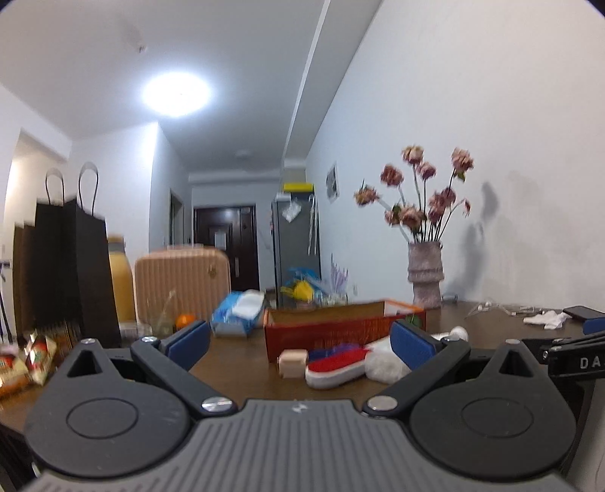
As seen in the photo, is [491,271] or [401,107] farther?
[401,107]

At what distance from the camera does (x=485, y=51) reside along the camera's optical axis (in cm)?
65.6

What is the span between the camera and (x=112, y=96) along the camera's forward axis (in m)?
2.12

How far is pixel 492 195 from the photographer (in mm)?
811

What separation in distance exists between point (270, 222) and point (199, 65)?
3.41 metres

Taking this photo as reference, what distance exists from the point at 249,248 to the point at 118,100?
11.424 ft

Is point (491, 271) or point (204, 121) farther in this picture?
point (204, 121)

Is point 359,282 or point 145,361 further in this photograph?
point 359,282

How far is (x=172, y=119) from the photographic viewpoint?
2862mm

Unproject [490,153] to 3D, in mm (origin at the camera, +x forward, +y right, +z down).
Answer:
(787, 662, -348)

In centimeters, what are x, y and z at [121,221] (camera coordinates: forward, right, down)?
(270.7, -202.2, -34.8)

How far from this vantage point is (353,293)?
2.38 m

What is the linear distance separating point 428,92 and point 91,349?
1439mm

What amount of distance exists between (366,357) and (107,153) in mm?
3689

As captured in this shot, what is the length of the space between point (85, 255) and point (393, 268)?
5.119ft

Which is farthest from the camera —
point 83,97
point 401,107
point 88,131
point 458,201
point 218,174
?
point 218,174

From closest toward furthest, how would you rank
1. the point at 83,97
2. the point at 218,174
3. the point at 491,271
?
the point at 491,271
the point at 83,97
the point at 218,174

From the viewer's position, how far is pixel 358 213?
221.5cm

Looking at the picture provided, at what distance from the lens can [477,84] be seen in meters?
0.76

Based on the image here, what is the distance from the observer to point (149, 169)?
282.5cm

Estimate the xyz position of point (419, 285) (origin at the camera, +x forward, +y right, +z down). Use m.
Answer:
(0.939, 0.417, 0.118)

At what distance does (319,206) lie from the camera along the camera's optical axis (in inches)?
134.26

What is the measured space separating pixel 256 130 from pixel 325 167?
1.17 m
